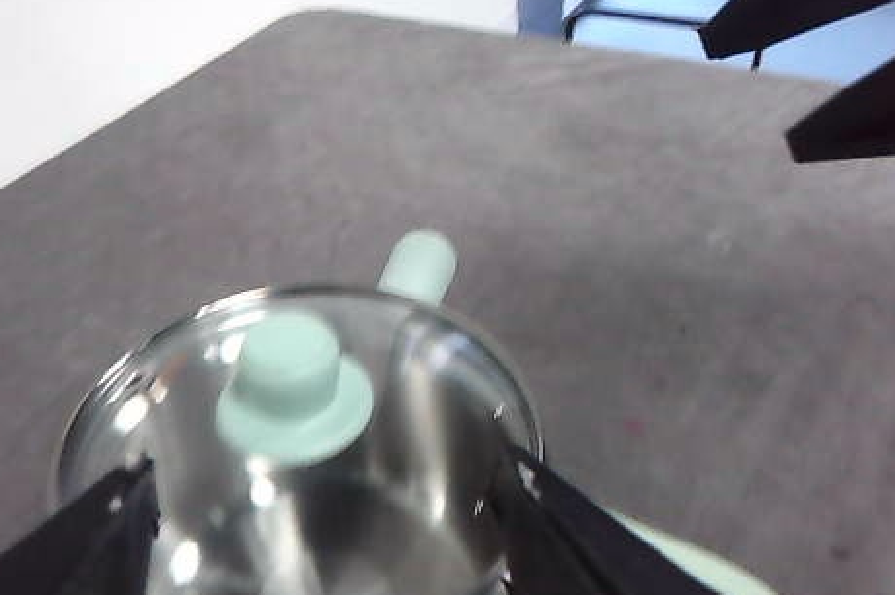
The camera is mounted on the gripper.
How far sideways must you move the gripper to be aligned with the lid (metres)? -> left: 0.002
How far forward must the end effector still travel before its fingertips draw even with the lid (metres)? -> 0.129
